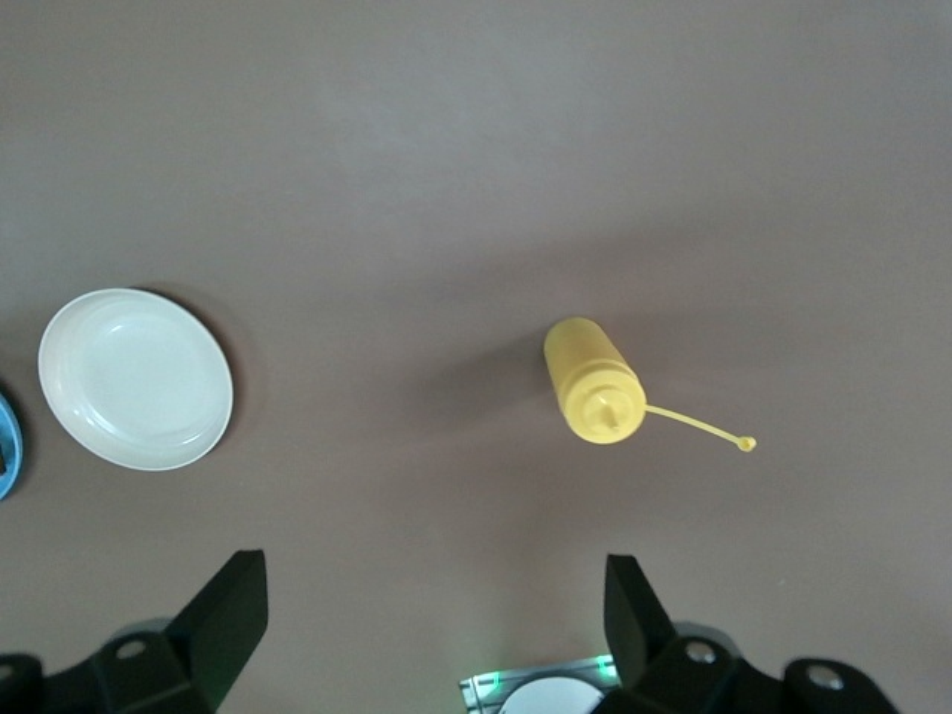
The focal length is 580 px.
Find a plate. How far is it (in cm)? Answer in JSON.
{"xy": [134, 372], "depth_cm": 60.3}
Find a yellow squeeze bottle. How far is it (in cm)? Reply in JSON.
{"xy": [603, 402], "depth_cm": 41.5}
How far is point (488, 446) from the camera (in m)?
0.631
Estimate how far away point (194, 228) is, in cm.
56.5
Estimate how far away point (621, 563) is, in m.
0.142
